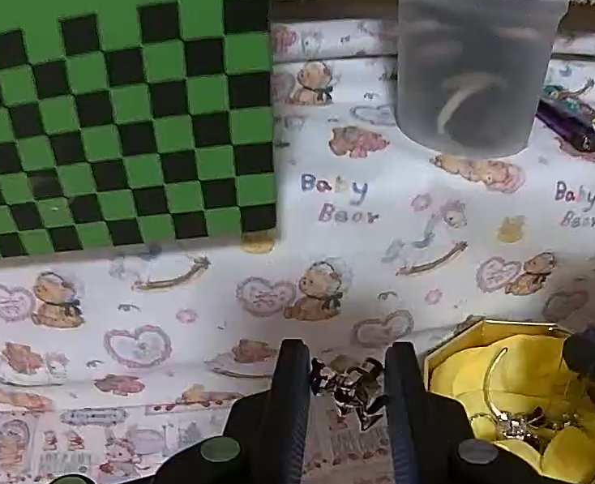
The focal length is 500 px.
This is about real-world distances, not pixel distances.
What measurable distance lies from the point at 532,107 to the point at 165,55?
186 mm

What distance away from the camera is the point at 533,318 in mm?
294

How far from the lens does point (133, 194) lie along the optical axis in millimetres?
176

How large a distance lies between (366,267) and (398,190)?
43 mm

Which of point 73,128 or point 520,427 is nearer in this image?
point 73,128

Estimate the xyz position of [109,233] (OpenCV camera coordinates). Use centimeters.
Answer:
(-7.4, -0.3, 18.5)

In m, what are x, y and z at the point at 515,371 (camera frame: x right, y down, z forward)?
(0.129, 0.079, 0.271)

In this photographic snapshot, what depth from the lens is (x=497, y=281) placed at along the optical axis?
0.270 meters

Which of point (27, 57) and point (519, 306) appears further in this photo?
point (519, 306)

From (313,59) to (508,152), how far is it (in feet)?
0.425

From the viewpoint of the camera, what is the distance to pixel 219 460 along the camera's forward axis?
7.8cm

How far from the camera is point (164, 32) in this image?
14.1 centimetres

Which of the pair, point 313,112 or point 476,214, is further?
point 313,112

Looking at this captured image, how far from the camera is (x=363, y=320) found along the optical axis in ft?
0.859

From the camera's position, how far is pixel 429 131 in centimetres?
24.3

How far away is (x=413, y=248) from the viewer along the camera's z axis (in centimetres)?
24.3

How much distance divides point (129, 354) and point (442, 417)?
20.2cm
